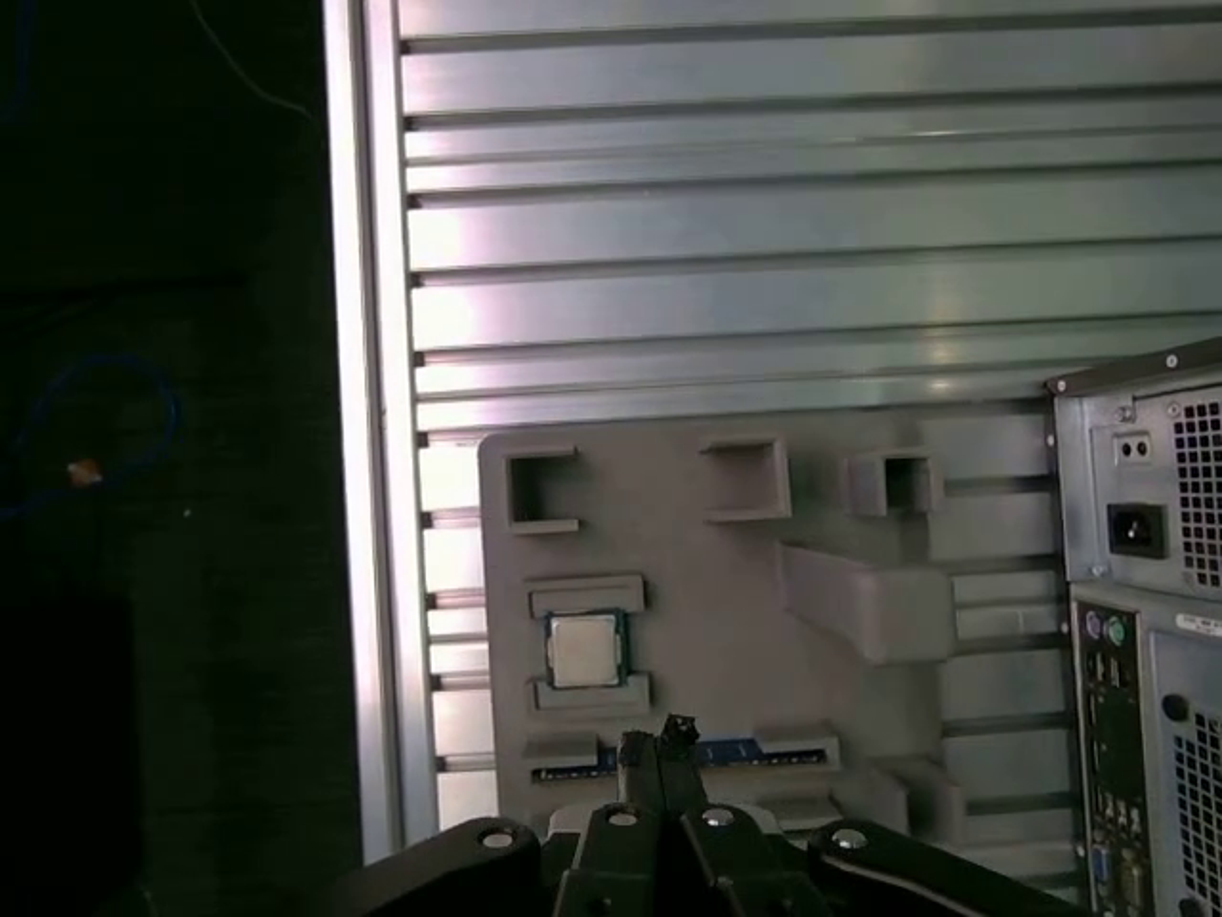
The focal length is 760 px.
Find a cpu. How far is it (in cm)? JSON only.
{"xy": [583, 650], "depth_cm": 35.3}
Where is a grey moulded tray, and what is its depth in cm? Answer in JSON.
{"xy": [688, 610], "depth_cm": 36.9}
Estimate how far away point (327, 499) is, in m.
1.227
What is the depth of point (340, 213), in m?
0.378
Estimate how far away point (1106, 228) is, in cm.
38.6
